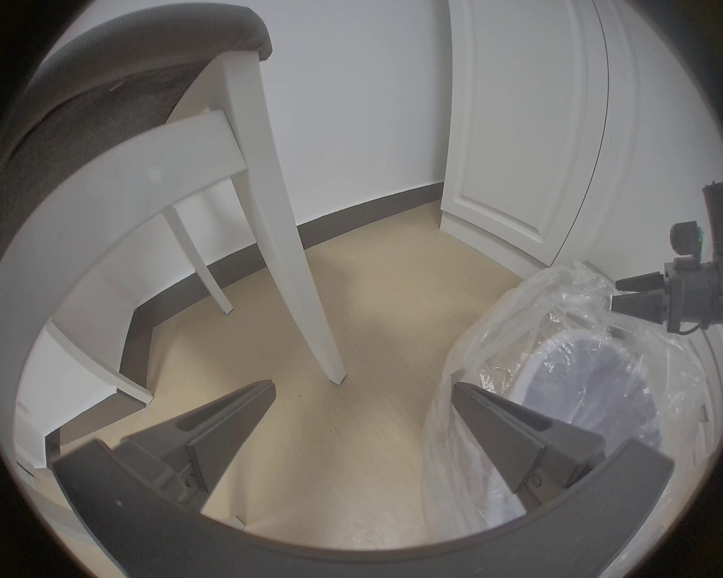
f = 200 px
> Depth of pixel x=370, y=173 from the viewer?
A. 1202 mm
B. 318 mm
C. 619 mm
C
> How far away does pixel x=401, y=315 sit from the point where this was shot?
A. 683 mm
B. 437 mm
B
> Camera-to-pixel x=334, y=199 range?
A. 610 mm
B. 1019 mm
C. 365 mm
A
